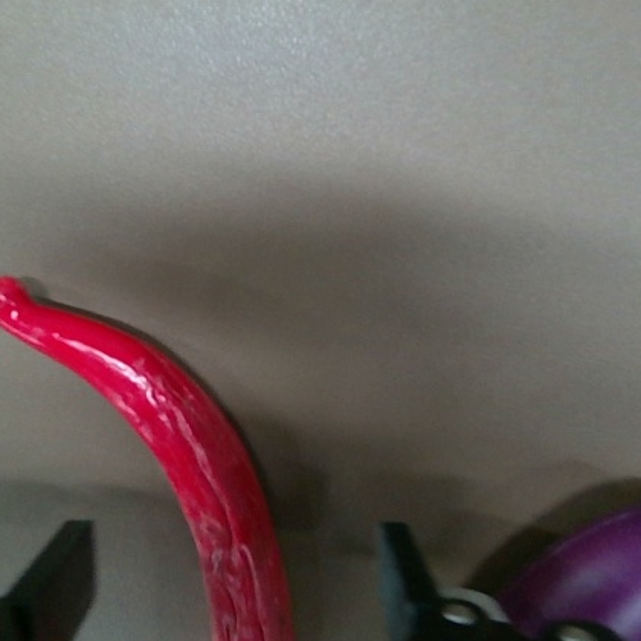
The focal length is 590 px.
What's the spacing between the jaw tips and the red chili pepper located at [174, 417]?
45mm
